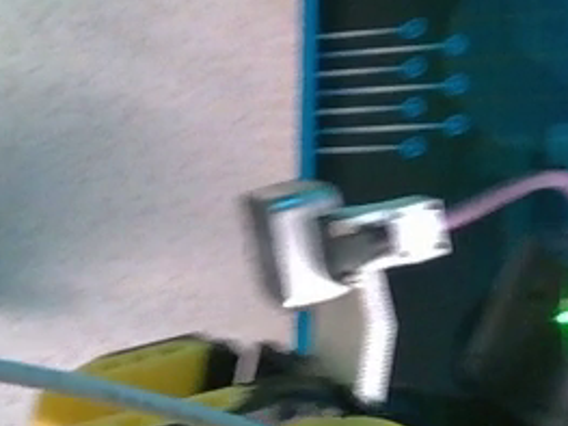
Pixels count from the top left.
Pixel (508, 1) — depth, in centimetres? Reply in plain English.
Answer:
Roughly 73 centimeters.
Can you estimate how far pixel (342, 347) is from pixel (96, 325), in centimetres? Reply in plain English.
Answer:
My estimate is 21 centimeters.
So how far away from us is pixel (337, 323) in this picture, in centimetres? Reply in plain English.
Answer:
It's 30 centimeters away.
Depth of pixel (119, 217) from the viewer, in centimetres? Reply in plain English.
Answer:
I'd say 49 centimeters.
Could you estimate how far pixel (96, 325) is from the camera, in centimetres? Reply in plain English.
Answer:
Roughly 47 centimeters.
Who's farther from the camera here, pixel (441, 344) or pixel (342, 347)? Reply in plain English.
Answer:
Pixel (441, 344).
